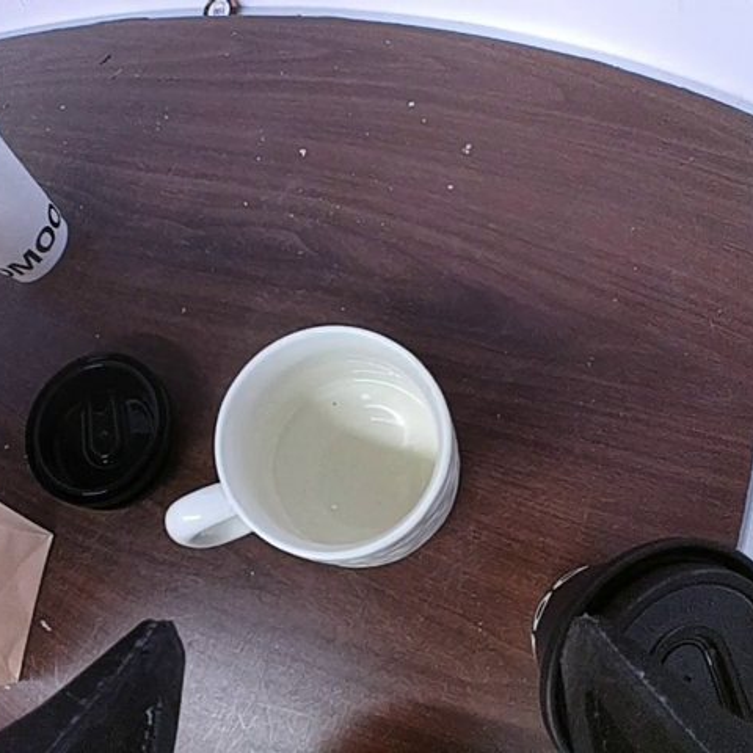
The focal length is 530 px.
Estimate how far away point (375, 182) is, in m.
0.329
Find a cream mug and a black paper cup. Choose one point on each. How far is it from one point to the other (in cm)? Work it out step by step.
Cream mug: at (336, 443), depth ≈ 27.3 cm
Black paper cup: at (692, 603), depth ≈ 12.8 cm
Offset in the image plane ≈ 11.7 cm
Depth offset = 27.3 - 12.8 = 14.5 cm
Straight-line distance = sqrt(offset in the image plane^2 + depth offset^2) = sqrt(11.7^2 + 14.5^2) = 18.6 cm
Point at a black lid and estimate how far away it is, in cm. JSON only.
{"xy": [99, 419], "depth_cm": 28.1}
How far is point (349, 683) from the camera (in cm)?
24.1
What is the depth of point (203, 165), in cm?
35.7
